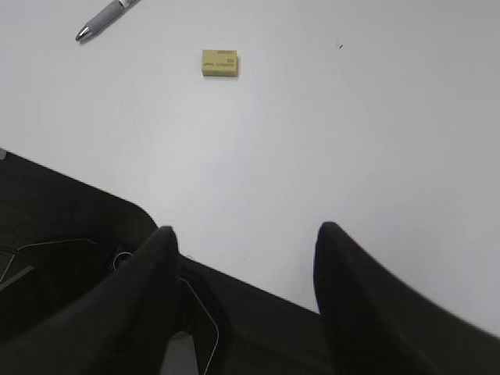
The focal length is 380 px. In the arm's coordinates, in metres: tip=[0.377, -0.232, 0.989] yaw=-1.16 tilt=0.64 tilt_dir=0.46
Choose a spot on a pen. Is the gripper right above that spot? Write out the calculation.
Pen: at (105, 19)
Spot straight below the gripper: (252, 255)
Error right in the picture ≈ -0.136 m
Error up in the picture ≈ 0.219 m
Picture right, in the arm's axes = (cos(yaw), sin(yaw)) = (cos(-1.16), sin(-1.16)) = (0.399, -0.917)
Picture up, in the arm's axes = (-sin(yaw), cos(yaw)) = (0.917, 0.399)
Move = error right × picture right + error up × picture up = -0.136 × (0.399, -0.917) + 0.219 × (0.917, 0.399) = (0.147, 0.212) m
Target = tip + move = (0.377, -0.232) + (0.147, 0.212) = (0.524, -0.020) m
Distance to move = √(0.147² + 0.212²) = 0.258 m
Lined up (within 0.02 m)? 0.258 ≥ 0.02, so no
